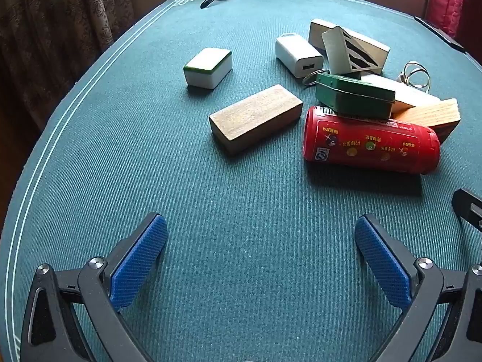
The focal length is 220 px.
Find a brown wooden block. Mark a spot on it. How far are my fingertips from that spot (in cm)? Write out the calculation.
Where the fingertips would meet: pixel (259, 207), depth ≈ 13.1 cm
Brown wooden block: pixel (240, 125), depth ≈ 13.5 cm
Forward = object depth − fingertip depth = 13.5 − 13.1 = 0.4 cm
Right of the fingertips ≈ -1.1 cm
Down from the fingertips ≈ -4.9 cm
Distance = √(forward² + right² + down²) = √(0.4² + (-1.1)² + (-4.9)²) = 5.0 cm
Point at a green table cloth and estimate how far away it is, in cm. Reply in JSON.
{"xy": [260, 274], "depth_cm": 9.5}
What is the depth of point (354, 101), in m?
0.111
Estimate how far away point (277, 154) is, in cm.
13.8
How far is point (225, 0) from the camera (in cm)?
37.2
